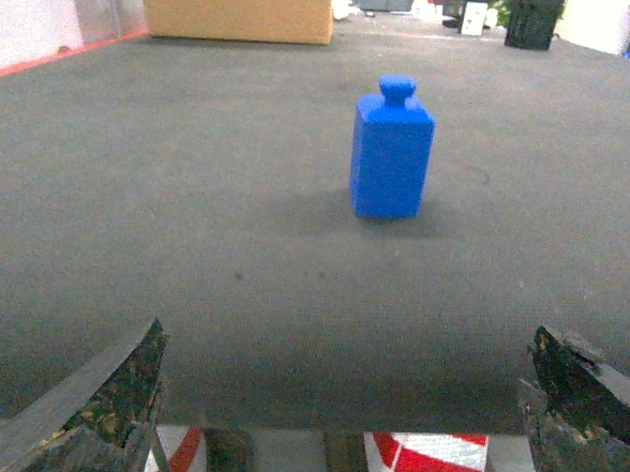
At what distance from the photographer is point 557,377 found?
8.8 centimetres

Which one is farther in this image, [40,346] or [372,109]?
[372,109]

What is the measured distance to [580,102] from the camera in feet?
2.102

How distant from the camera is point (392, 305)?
23.0 centimetres

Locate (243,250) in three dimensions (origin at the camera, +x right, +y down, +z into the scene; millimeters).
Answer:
(-43, 9, 264)

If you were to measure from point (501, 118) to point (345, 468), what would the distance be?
30.47 inches

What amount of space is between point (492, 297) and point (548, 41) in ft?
4.117

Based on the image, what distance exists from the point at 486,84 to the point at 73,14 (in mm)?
857

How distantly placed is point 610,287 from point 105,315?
0.278 meters

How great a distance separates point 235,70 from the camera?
0.757 meters

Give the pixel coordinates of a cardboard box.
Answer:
[239, 6]

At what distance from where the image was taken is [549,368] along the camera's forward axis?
0.297 feet

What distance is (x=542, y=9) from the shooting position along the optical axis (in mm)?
1166

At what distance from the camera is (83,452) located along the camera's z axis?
0.221 ft

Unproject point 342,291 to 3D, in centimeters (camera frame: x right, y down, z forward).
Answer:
(1.5, 3.1, 23.7)

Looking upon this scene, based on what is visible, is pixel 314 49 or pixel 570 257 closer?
pixel 570 257

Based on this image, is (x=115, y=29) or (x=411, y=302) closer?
(x=411, y=302)

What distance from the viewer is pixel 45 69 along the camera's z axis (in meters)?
0.710
